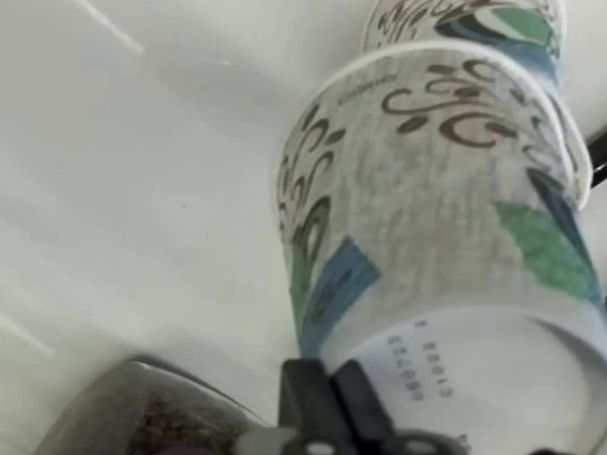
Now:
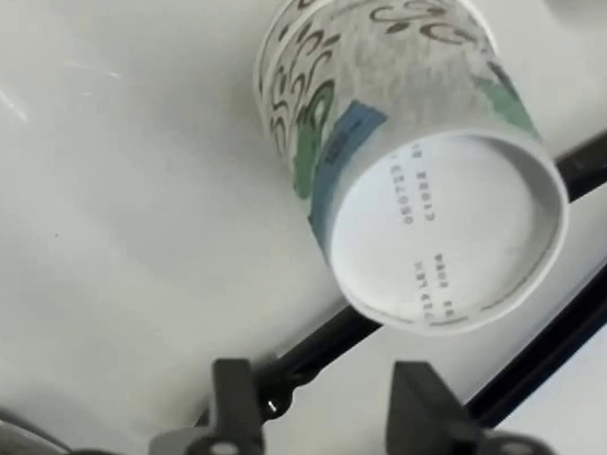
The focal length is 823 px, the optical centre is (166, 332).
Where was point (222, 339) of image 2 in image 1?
hidden
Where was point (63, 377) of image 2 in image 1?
[199, 324]
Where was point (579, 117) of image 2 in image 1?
out of view
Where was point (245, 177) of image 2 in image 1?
hidden
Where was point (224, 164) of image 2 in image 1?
hidden
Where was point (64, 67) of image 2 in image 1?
[183, 61]
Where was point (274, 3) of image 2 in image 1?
out of view
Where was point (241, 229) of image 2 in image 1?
hidden
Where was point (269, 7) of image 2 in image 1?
out of view
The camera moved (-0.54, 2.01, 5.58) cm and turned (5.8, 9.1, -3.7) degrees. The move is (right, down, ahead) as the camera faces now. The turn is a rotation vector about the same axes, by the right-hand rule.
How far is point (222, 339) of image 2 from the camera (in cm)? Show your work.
Same point in image 1: hidden, so can't triangulate
Estimated depth ≈ 40.7 cm
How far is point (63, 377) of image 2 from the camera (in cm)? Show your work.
Same point in image 1: (199, 324)
Lens distortion: small
Corrected for the turn = (199, 324) rotated by (-5.8, -9.1, 3.7) degrees = (65, 406)
Disparity in y = 406 - 377 = 29 px
Pixels from centre = 406 - 332 = 74 px
Depth = (focal length * move down - pixels from centre * move ahead) / disparity = (823 * 2.01 - 74 * 5.58) / 29 = (1654.23 - 412.92) / 29 = 1241.31 / 29 = 42.8 cm
